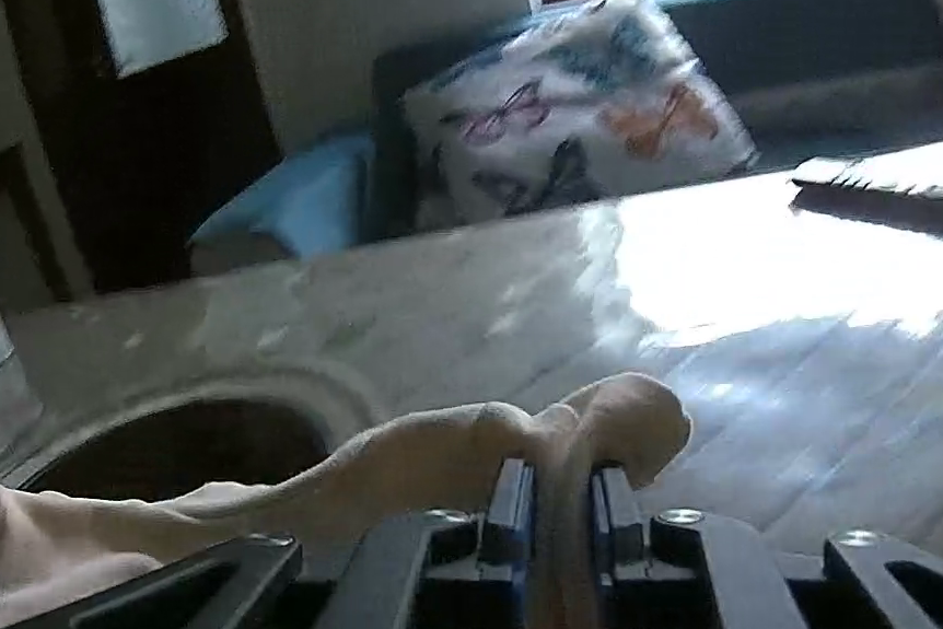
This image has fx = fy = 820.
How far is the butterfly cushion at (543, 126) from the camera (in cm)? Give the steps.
True size ≈ 64.4 cm
Endpoints: (423, 169), (705, 70)
Apparent size = √((705 - 423)² + (169 - 70)²) = 299 px
Distance from the camera = focal length · true size / apparent size = 820 · 64.4 / 299 = 176.6 cm
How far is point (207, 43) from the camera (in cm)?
238.8
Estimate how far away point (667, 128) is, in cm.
160.4
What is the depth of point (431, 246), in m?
0.65
